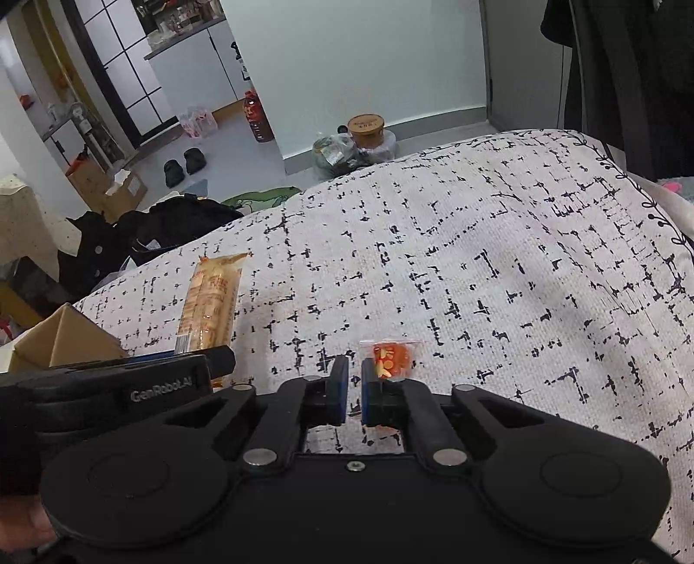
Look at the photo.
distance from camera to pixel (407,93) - 111.0 cm
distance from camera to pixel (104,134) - 200.1 cm
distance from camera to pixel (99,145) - 198.5 cm
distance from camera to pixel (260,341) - 24.9 cm
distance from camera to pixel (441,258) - 24.9 cm
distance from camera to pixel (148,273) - 34.1 cm
